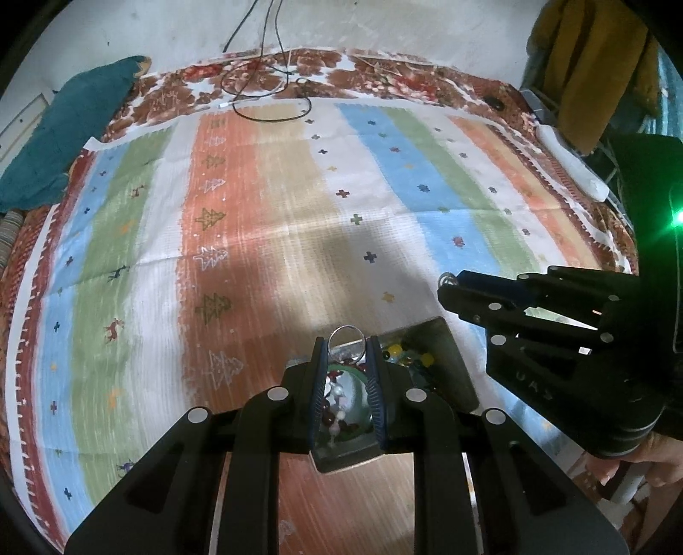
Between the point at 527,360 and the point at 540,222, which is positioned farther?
the point at 540,222

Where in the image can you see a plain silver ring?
(346, 337)

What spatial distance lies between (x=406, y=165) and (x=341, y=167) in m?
0.122

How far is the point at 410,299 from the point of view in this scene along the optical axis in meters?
0.296

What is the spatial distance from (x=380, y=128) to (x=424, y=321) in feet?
1.502

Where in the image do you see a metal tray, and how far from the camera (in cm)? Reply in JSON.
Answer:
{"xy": [455, 363], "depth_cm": 20.5}

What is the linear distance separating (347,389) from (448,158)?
0.485m

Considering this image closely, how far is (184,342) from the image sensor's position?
8.75 inches

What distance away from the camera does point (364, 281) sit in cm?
29.8

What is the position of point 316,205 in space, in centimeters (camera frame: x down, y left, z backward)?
(-10.3, 3.9, -34.4)

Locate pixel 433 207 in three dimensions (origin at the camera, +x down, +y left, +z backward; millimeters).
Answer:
(-114, -134, -378)

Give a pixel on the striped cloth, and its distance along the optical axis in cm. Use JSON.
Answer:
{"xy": [265, 205], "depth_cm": 33.3}

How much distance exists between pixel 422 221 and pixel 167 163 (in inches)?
17.31

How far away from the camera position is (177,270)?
0.261 m

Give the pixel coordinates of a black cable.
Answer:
[277, 121]

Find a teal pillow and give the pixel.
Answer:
(64, 128)

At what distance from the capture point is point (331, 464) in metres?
0.149

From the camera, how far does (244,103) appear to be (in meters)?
0.477

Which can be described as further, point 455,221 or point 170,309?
point 455,221

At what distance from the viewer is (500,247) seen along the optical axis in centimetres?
36.8

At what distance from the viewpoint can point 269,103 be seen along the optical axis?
0.490 m

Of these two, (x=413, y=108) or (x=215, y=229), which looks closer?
(x=215, y=229)
